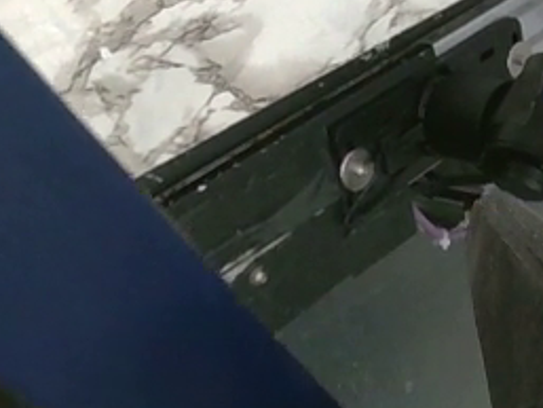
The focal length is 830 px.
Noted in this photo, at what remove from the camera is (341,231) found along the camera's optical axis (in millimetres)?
570

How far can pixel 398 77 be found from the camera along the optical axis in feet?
1.839

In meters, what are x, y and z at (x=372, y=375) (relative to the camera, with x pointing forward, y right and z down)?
(0.631, 0.076, 0.126)

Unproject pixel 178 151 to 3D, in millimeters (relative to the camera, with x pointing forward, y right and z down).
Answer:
(477, -53, -31)

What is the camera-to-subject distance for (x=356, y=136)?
1.805 ft

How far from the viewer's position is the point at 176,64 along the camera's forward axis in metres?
0.461

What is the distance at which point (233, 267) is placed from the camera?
1.718ft

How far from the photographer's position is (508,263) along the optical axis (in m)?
0.123

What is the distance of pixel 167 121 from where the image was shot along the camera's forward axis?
1.535ft

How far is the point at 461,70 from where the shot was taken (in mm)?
586

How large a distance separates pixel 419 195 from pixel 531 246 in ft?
1.618

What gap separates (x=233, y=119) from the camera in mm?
495

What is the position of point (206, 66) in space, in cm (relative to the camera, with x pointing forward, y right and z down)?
(47.3, -3.8, -7.9)

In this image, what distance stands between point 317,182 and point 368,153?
0.043 metres
